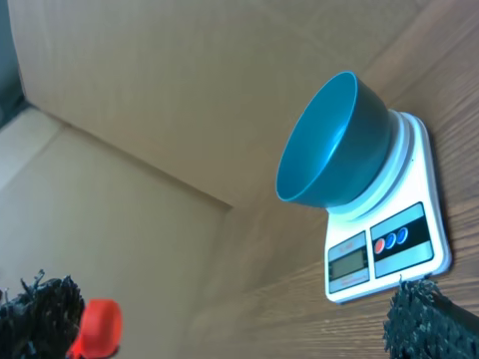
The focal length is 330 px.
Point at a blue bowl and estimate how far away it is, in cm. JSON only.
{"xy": [334, 154], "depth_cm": 30.8}
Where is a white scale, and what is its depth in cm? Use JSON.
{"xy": [385, 242], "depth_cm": 31.4}
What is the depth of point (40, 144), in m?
0.985
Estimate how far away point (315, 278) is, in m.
0.439
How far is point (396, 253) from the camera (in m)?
0.298
